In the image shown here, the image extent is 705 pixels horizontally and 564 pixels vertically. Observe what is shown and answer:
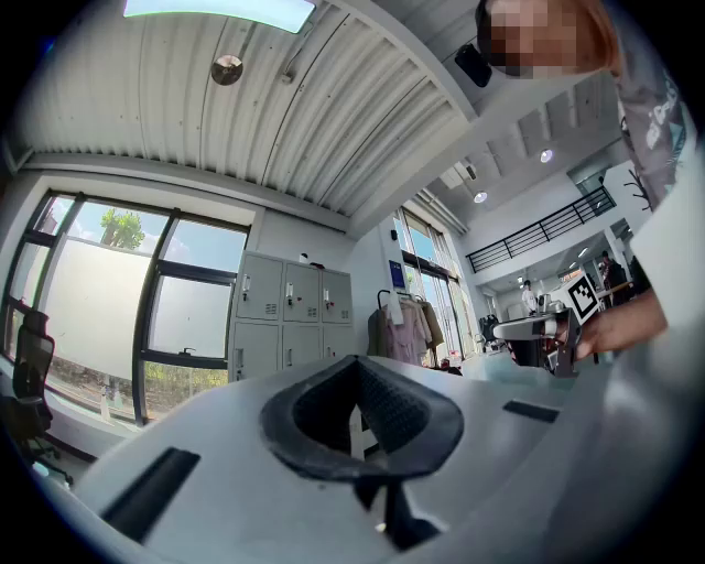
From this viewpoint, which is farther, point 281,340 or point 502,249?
point 502,249

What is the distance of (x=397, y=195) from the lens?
1.748m

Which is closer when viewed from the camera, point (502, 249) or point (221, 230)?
point (221, 230)

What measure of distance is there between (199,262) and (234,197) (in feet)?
2.630

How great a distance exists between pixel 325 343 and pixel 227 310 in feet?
3.606

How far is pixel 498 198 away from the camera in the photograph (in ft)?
17.643

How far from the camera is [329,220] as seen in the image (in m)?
2.117

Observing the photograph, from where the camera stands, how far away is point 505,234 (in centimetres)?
525.5

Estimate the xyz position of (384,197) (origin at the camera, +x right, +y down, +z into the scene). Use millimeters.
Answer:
(351, -956, 1805)

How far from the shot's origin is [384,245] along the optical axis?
9.357ft

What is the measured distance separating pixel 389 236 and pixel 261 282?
253.5 centimetres

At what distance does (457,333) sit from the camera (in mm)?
4172

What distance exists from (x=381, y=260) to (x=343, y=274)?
129.5 cm

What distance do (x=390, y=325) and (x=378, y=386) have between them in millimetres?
2097

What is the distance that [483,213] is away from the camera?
603.5cm

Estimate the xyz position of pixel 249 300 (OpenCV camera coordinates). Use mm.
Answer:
(-659, 129, 937)

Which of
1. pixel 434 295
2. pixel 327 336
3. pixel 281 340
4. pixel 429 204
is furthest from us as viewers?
pixel 429 204

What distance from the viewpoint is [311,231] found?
2.011 meters

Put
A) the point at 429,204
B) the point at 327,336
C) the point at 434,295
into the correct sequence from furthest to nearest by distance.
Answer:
the point at 429,204, the point at 434,295, the point at 327,336

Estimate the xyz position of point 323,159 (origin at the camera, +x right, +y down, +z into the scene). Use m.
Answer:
(-0.322, -1.236, 1.470)

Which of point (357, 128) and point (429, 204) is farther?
point (429, 204)

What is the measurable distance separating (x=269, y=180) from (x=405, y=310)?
2291 millimetres

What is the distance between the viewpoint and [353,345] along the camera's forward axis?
1.299 metres
